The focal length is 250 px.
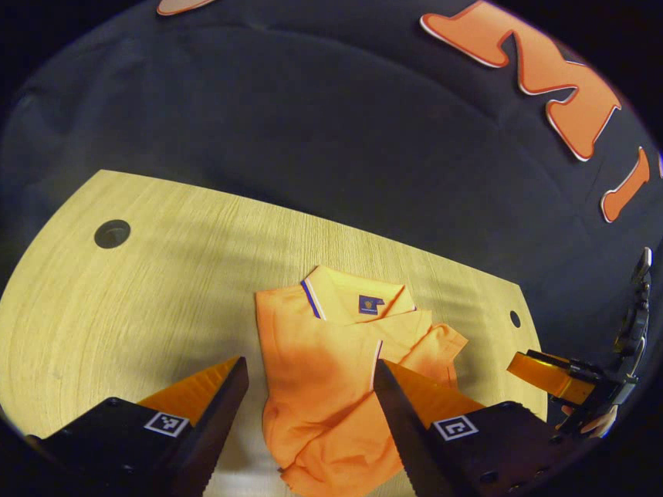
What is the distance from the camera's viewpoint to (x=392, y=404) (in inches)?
4.10

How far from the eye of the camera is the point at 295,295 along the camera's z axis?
293 millimetres

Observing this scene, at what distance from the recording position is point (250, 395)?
19.4 centimetres

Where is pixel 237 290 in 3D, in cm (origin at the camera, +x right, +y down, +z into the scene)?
(-11.1, 5.5, 27.2)

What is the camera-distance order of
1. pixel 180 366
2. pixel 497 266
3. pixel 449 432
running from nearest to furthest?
pixel 449 432 → pixel 180 366 → pixel 497 266

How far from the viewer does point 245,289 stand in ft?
0.909

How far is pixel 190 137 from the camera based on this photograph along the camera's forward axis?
27.7 centimetres

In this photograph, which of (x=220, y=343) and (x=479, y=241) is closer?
(x=220, y=343)

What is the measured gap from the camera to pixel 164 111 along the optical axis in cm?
23.6

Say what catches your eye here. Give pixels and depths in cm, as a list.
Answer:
- wooden table (128,314): 19.2 cm
- orange polo shirt (321,382): 22.7 cm

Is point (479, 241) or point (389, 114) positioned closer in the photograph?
point (389, 114)

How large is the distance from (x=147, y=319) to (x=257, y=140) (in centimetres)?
28.4

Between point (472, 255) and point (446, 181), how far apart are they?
0.825 feet

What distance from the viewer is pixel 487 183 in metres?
0.310

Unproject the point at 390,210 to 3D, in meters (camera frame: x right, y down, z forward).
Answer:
(0.095, -0.070, 0.384)

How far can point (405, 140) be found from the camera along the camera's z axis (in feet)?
0.888

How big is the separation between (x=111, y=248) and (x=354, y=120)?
1.174 ft

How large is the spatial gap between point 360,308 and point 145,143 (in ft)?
1.415
